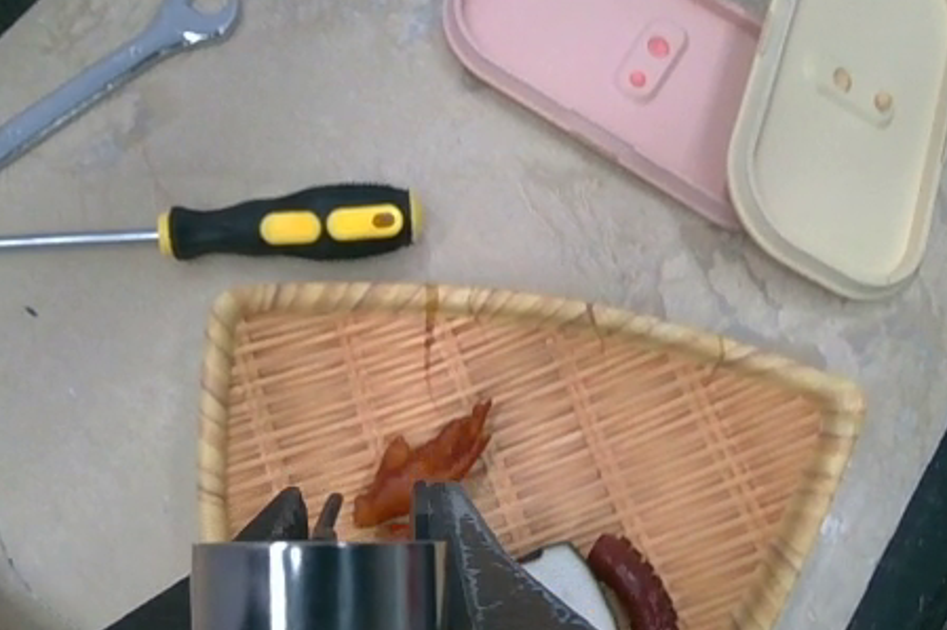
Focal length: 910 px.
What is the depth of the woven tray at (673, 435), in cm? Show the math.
Real size ≈ 21.5 cm
Edges: (205, 362), (814, 540)
Apparent size = √((814 - 205)² + (540 - 362)²) = 634 px
Depth = focal length · real size / apparent size = 910 · 21.5 / 634 = 30.9 cm
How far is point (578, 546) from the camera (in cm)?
33.4
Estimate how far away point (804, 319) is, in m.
0.381
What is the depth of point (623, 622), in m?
0.309
